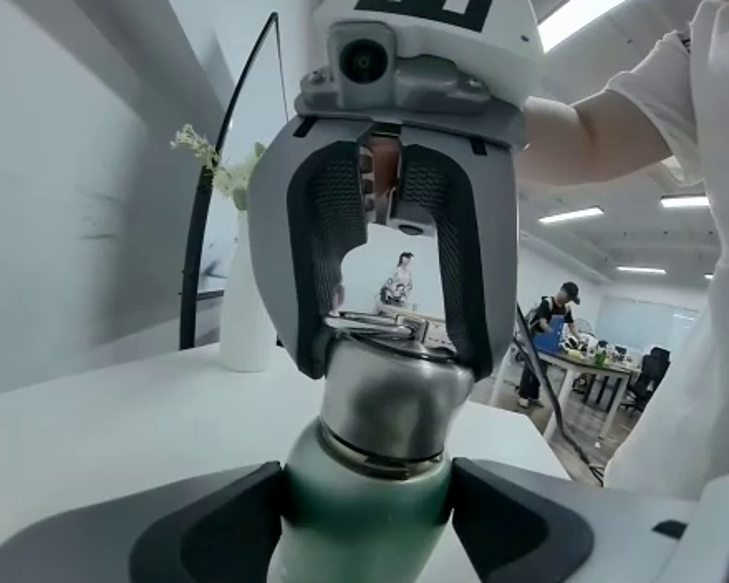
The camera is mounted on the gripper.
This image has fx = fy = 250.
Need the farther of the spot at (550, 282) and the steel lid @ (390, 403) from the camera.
The spot at (550, 282) is the farther one.
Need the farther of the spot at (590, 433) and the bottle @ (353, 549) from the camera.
The spot at (590, 433) is the farther one.
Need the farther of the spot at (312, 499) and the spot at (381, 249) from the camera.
The spot at (381, 249) is the farther one.
